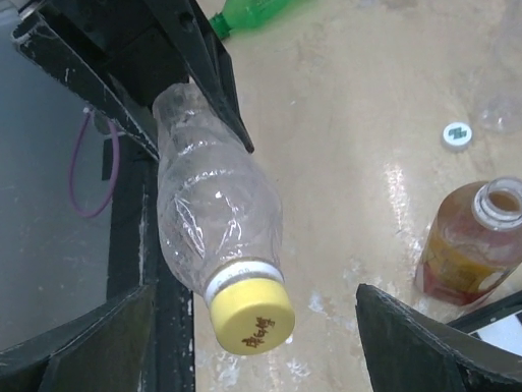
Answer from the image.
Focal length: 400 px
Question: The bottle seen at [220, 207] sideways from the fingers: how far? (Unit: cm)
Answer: left 1.3 cm

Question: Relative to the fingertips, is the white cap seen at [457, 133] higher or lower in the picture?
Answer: higher

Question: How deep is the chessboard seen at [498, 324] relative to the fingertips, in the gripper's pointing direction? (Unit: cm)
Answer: approx. 9.2 cm

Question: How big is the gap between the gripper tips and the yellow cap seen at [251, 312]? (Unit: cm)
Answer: approx. 1.5 cm

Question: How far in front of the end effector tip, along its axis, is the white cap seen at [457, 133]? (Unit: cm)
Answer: approx. 28.6 cm

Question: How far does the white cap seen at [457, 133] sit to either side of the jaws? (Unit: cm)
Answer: right 21.8 cm

